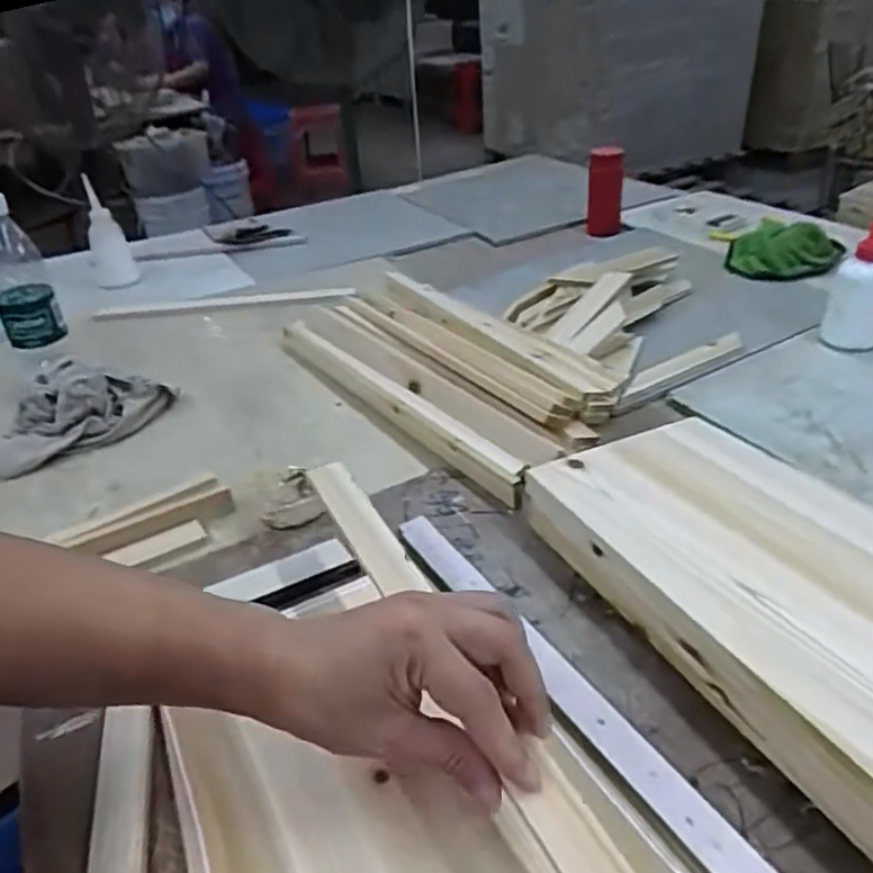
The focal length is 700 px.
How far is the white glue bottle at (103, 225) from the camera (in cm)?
121.6
